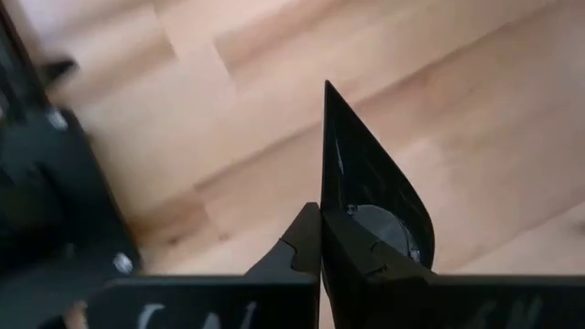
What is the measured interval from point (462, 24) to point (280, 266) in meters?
0.241

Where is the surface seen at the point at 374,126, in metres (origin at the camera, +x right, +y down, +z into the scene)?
(0.058, -0.030, 0.217)

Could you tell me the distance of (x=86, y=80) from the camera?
222 millimetres

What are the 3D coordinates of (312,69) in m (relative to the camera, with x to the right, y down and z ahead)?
(0.013, -0.073, 0.220)

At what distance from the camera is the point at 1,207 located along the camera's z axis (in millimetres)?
160

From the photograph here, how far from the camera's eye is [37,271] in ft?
0.596

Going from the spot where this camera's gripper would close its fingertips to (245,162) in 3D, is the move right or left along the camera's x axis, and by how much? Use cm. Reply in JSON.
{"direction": "left", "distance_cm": 4.6}

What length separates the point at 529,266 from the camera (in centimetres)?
20.7

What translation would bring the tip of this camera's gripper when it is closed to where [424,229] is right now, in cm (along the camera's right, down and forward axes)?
(4.0, 0.5, 0.5)

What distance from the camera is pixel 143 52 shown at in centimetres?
22.3

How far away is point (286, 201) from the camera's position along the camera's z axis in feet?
0.702

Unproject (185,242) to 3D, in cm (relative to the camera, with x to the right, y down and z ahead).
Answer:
(-7.9, 5.4, 21.3)

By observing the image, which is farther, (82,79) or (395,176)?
(82,79)

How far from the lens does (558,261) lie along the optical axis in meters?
0.207

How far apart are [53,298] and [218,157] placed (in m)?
0.136

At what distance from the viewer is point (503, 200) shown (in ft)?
0.691

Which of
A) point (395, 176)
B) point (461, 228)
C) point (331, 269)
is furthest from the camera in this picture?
point (461, 228)

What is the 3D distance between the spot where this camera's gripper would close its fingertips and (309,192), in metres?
0.105

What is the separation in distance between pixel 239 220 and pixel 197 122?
0.258 feet

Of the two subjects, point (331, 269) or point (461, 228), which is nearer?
point (331, 269)

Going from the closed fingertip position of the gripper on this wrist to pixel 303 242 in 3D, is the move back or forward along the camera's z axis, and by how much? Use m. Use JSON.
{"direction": "back", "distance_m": 0.036}

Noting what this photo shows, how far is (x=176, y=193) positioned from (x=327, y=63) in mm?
147

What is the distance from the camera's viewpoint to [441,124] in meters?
0.216

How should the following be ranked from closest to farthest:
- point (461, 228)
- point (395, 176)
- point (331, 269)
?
point (331, 269)
point (395, 176)
point (461, 228)

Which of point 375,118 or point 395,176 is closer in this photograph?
point 395,176

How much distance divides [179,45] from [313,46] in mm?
101

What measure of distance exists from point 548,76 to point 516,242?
0.405 ft
